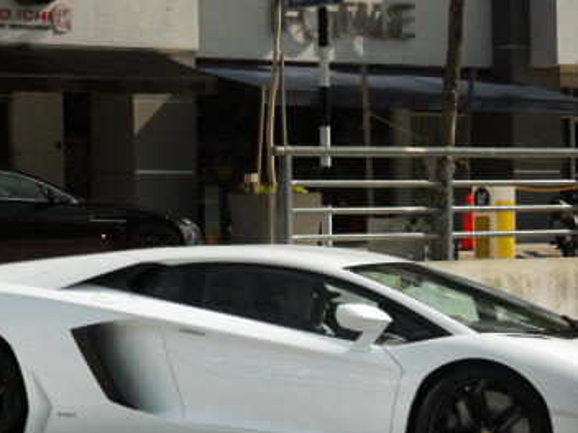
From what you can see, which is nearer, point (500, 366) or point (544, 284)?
point (500, 366)

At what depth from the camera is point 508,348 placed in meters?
7.39

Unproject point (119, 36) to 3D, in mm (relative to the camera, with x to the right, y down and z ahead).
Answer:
(-2703, -2859, 25318)

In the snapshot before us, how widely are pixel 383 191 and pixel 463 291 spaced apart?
21.7 m

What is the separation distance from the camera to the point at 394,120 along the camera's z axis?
3046cm

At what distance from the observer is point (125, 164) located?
88.0 feet

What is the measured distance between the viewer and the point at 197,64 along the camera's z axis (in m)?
27.0

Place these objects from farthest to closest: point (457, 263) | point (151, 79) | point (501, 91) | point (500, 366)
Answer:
point (501, 91), point (151, 79), point (457, 263), point (500, 366)

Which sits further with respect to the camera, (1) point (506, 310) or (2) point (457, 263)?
(2) point (457, 263)

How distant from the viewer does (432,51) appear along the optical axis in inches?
1170

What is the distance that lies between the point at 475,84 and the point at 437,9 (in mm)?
1730

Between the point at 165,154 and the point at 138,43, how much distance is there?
7.23 ft

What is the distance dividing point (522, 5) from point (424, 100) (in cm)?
508

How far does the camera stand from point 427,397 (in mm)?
7410

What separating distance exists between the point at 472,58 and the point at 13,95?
9.07m

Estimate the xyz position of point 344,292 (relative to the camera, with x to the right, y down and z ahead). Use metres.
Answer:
(0.27, 0.38, 7.79)

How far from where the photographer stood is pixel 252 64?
27.5 m

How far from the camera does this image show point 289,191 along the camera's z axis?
41.3 ft

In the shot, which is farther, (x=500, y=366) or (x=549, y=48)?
(x=549, y=48)

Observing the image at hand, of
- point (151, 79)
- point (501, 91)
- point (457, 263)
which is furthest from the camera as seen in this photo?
point (501, 91)

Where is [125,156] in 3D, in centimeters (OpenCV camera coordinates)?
(-276, -101, 2684)

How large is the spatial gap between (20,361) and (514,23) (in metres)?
23.7

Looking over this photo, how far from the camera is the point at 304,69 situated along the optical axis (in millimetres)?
27606
